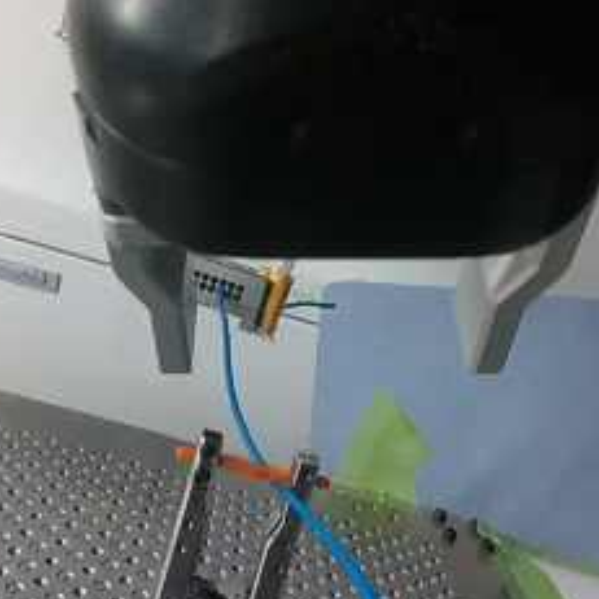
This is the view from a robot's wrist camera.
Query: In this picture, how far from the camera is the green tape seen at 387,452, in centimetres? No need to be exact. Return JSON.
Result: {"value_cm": 64}
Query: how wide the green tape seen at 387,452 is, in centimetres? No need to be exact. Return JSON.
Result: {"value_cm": 7}
